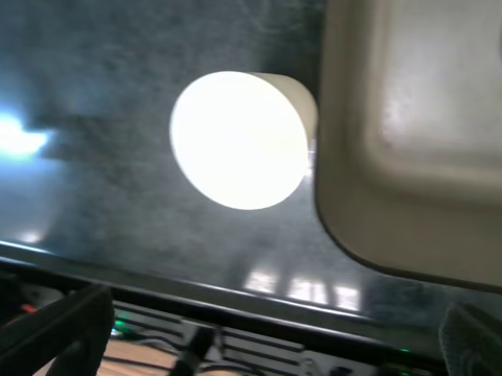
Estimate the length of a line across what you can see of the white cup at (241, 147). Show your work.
True size ≈ 7.2 cm
Opposite edges: (238, 208), (246, 73)
Size in the image = √((246 − 238)² + (208 − 73)²) = 135 px
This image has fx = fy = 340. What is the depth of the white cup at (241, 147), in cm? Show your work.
Depth = focal length × true size ÷ size in the image = 340 × 7.2 ÷ 135 = 18.1 cm
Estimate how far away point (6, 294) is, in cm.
42.0
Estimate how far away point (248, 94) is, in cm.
16.5
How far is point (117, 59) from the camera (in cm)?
27.1
